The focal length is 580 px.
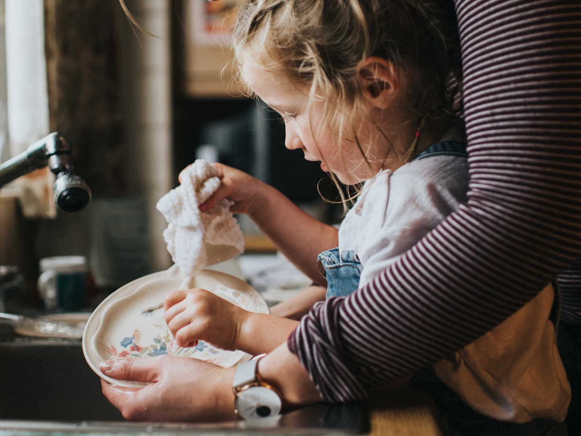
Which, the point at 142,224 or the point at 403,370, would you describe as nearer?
the point at 403,370

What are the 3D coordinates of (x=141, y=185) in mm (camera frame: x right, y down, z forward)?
(-717, -156, 2749)

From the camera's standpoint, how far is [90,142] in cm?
234

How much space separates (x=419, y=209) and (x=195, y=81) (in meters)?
2.53

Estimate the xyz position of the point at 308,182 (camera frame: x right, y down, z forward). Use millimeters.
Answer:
(94, -187, 3080)

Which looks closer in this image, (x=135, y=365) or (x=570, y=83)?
(x=570, y=83)

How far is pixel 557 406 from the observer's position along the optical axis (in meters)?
0.66

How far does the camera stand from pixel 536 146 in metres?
0.47

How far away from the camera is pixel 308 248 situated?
3.12 ft

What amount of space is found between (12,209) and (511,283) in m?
1.43

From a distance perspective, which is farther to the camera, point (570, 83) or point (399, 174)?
point (399, 174)

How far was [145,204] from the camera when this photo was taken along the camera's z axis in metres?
1.99

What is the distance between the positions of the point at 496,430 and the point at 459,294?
281 mm

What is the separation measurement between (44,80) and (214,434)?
1653 millimetres

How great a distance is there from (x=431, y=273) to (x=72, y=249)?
1510 mm

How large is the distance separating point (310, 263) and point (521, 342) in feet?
1.28

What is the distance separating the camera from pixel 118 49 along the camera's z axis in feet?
8.64

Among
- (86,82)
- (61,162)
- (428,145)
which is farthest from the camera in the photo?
(86,82)

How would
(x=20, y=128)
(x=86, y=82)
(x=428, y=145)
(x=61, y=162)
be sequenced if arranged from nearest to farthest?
(x=428, y=145)
(x=61, y=162)
(x=20, y=128)
(x=86, y=82)

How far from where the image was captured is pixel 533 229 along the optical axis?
18.9 inches

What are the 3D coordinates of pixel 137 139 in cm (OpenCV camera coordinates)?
(-73, -37, 273)

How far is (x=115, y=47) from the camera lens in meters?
2.60

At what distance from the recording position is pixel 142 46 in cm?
267
